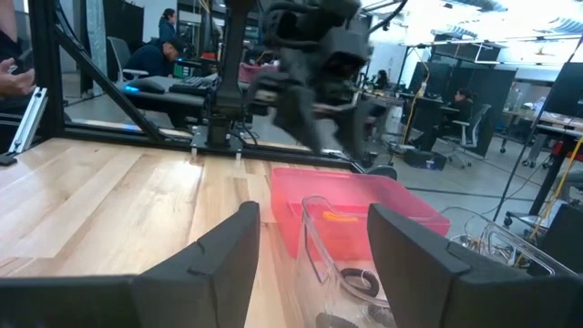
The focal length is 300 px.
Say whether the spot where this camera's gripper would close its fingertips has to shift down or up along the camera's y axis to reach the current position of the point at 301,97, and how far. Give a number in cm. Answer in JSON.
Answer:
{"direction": "up", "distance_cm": 9.0}

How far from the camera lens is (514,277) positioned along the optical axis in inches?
2.18

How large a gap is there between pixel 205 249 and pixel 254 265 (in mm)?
30

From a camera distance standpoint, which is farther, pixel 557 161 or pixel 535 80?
pixel 535 80

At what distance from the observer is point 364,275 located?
376 millimetres

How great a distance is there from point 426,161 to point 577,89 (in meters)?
2.235

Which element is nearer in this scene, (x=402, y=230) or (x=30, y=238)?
(x=402, y=230)

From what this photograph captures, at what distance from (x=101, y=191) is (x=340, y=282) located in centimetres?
41.2

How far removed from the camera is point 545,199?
114.34 inches

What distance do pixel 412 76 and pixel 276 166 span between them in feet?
16.123

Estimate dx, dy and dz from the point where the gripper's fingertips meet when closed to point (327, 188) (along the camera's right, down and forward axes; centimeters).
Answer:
(6.4, 2.5, 46.5)

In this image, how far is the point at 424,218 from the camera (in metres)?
0.489

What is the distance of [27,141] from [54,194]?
0.724 ft

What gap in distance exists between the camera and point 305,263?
0.338m

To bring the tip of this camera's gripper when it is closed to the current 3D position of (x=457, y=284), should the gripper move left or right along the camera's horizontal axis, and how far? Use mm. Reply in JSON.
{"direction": "right", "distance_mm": 23}

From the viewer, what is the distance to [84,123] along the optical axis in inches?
28.63

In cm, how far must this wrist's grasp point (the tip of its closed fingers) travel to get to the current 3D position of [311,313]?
24.9

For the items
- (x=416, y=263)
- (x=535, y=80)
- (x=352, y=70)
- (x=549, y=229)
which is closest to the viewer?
(x=416, y=263)

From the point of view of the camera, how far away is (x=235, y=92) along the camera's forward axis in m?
0.687

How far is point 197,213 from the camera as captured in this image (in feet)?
1.537

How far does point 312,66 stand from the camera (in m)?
0.360

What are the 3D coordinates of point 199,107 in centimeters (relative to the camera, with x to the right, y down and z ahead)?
(-31.3, -20.2, 103.3)

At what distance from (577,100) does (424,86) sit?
8.116 ft

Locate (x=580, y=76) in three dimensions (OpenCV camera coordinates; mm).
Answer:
(2093, -643, 2103)

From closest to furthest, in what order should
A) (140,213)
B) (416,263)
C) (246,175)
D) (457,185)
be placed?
(416,263) < (140,213) < (246,175) < (457,185)

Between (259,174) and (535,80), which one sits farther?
(535,80)

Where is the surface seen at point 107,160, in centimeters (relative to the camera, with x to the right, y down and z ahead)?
(-36.5, -1.0, 59.0)
